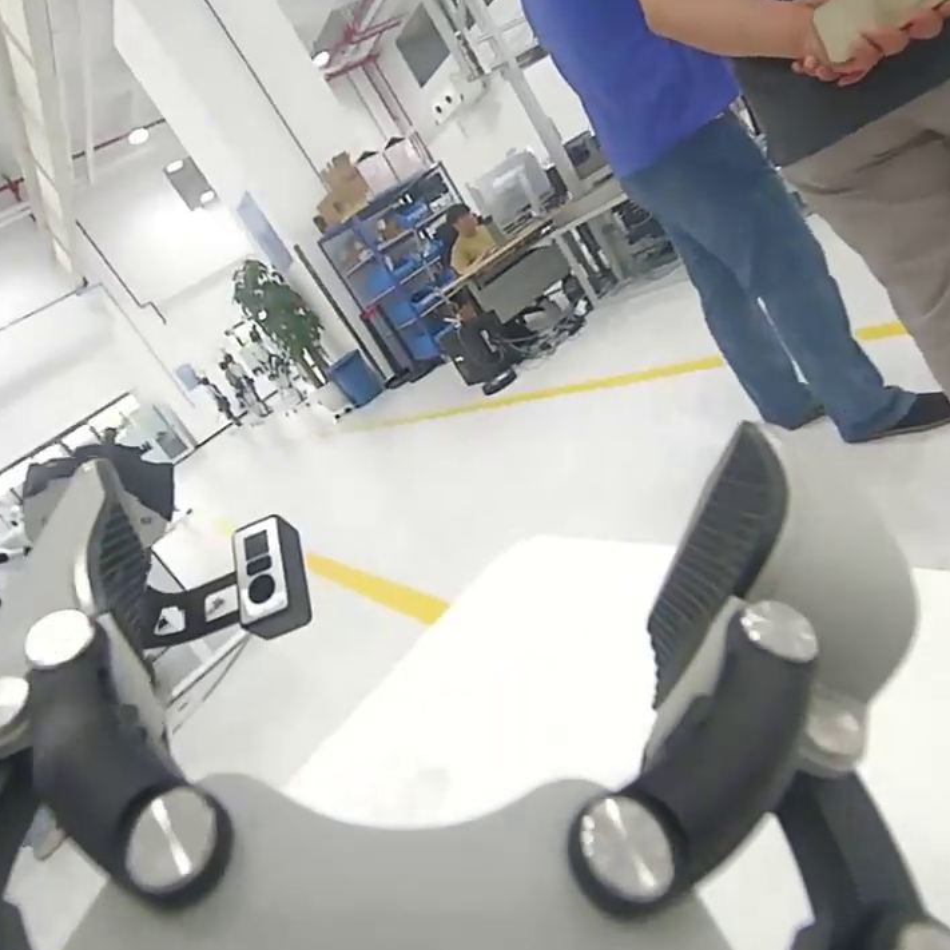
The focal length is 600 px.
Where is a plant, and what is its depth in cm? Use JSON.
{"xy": [267, 298], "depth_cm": 596.9}
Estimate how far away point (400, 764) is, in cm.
48.0
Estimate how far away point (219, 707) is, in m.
2.248
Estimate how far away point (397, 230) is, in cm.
529.1
